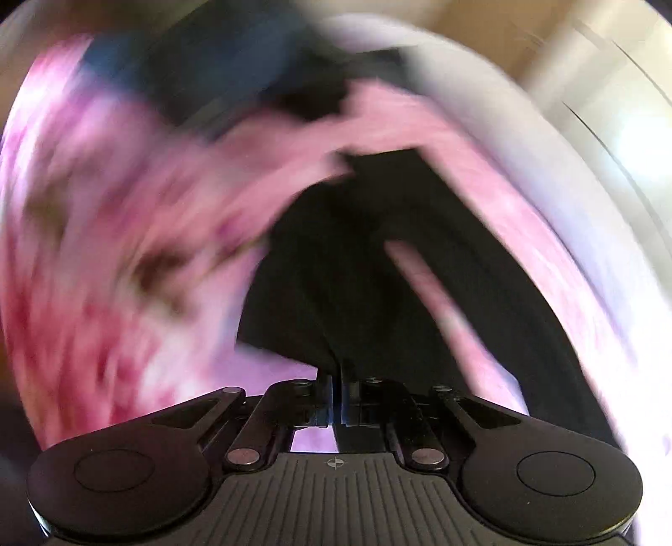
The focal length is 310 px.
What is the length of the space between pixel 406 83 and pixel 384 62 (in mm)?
72

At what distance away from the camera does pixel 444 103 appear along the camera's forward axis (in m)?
0.592

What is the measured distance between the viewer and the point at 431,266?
306mm

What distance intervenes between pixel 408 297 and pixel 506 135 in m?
0.540

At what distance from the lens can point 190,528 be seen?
3.6cm

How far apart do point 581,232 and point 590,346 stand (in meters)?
0.259

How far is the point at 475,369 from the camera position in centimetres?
26.1

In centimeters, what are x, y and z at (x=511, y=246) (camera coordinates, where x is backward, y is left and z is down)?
(-42.3, -27.7, -6.6)

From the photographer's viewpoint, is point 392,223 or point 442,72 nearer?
point 392,223

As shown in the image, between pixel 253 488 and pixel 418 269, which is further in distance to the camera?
pixel 418 269

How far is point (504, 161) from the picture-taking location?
1.876ft

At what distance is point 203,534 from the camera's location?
0.115 feet

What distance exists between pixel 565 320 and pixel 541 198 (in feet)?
0.980

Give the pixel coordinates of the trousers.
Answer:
(357, 273)

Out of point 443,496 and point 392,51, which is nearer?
point 443,496

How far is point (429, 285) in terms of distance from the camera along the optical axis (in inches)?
11.45

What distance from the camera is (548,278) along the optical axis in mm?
435

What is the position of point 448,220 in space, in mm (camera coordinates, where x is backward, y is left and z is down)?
(-365, -146, -85)
